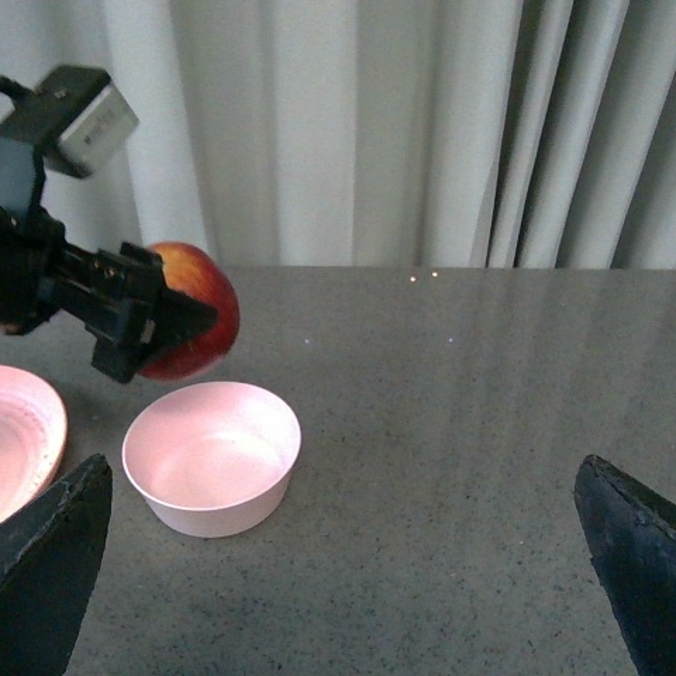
Q1. In the real world, how wide is the bowl seen at (210, 449)? Use inches.
A1. 4.6

Q2. please estimate depth for the bowl seen at (210, 449)
Use inches.
A2. 17.1

